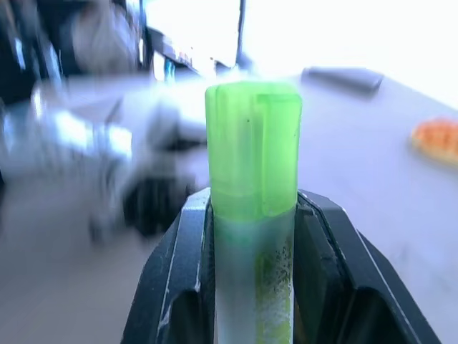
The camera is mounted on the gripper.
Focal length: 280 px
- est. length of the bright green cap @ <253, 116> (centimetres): 3.5
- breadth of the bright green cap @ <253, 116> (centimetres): 2.4
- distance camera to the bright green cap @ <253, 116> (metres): 0.068
